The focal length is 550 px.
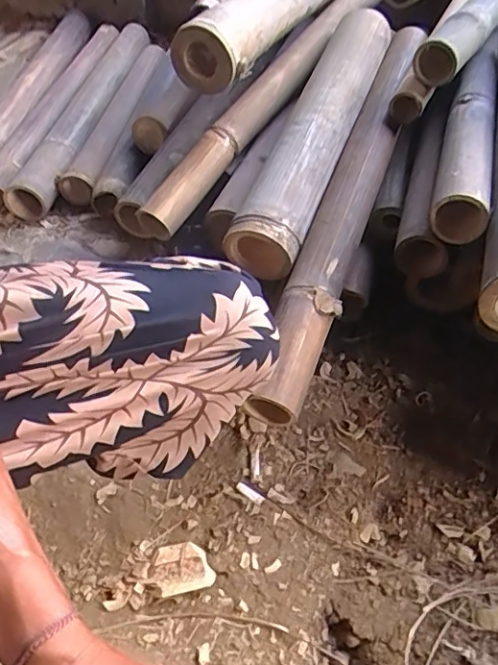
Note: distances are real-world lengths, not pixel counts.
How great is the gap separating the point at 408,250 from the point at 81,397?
0.375m

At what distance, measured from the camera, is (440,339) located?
0.702 m

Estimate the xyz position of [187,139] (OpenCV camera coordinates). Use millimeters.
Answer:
(-89, -278, 794)

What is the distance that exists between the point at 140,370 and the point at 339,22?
2.180 feet

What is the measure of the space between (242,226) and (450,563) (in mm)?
400

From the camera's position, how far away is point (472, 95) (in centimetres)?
65.5

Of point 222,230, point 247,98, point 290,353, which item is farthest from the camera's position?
point 247,98

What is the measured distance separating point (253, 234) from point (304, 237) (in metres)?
0.059

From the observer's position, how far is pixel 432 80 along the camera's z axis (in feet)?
2.213

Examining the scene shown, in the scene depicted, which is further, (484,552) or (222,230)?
(222,230)

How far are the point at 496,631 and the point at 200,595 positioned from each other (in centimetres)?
26.6

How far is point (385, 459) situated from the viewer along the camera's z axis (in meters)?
0.602

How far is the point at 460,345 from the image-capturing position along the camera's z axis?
27.34 inches

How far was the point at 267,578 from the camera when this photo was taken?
1.735ft

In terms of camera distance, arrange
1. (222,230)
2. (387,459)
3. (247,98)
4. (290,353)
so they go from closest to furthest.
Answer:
1. (290,353)
2. (387,459)
3. (222,230)
4. (247,98)

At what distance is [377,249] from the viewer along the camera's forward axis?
2.271 ft

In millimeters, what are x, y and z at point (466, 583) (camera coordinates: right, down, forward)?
(204, 235, 523)

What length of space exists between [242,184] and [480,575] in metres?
0.516

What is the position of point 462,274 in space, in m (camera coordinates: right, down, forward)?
(0.230, -0.062, 0.594)

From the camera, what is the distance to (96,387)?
14.99 inches

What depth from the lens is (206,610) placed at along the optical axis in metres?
0.512

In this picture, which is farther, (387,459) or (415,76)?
(415,76)

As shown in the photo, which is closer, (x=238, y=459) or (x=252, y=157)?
(x=238, y=459)
